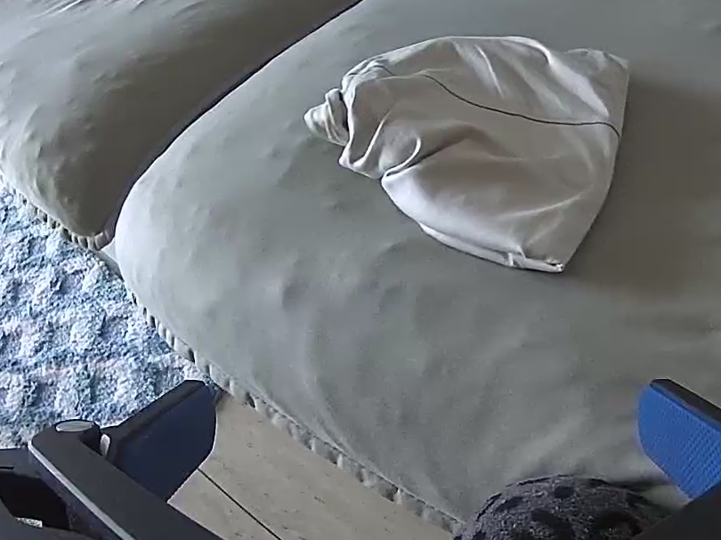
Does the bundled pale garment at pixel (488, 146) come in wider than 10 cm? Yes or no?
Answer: Yes
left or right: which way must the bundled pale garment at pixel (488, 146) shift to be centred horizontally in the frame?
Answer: Left
